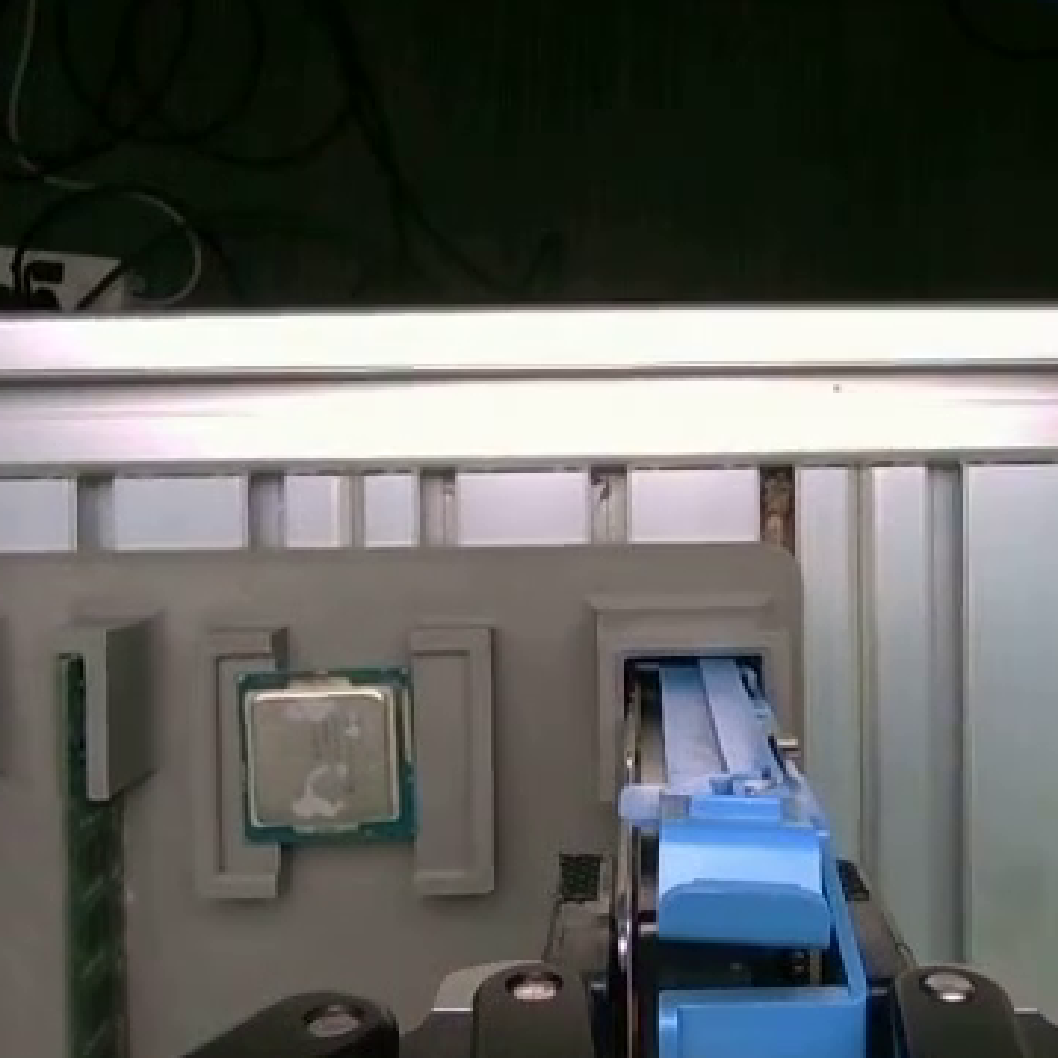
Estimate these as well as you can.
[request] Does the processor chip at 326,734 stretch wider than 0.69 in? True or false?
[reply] True
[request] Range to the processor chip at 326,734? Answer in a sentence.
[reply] Looking through the camera, the processor chip at 326,734 is about 25.4 cm away.
